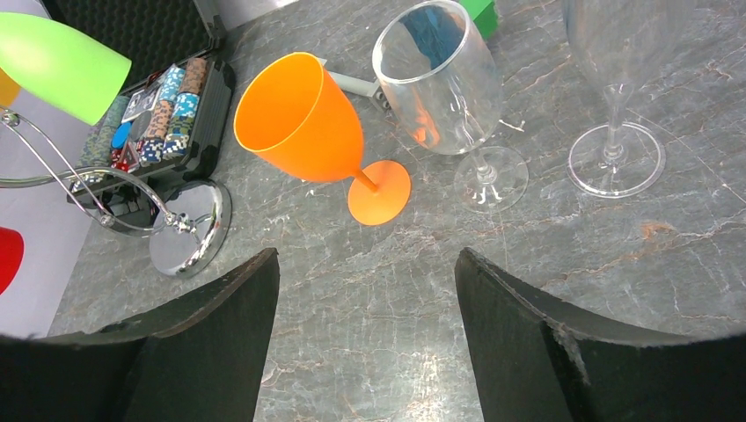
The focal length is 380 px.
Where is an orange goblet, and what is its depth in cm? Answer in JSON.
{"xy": [291, 113], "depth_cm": 31.9}
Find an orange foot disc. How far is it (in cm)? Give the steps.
Location: (376, 206)
Opposite edges: (354, 218), (404, 168)
Size in the image = sqrt((404 - 354)^2 + (218 - 168)^2) = 71 px
Real size: about 7.4 cm
Distance from the camera = focal length * real size / size in the image = 380 * 7.4 / 71 = 39.6 cm
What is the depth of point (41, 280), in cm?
69.6
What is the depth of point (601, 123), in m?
0.322
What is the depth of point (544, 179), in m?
0.328
